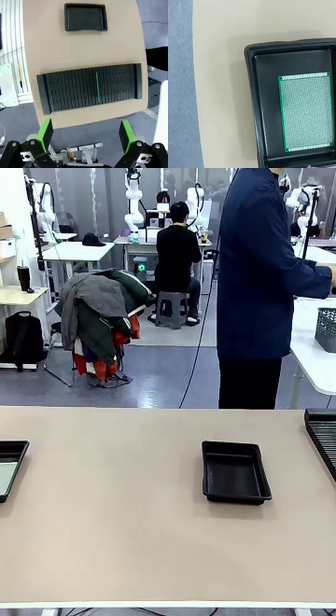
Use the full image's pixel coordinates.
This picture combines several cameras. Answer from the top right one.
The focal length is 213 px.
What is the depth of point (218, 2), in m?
0.279
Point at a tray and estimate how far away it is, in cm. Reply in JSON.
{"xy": [267, 110], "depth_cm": 31.6}
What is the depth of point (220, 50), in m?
0.296
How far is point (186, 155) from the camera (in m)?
1.271
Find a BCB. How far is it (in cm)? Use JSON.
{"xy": [306, 112], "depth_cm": 31.9}
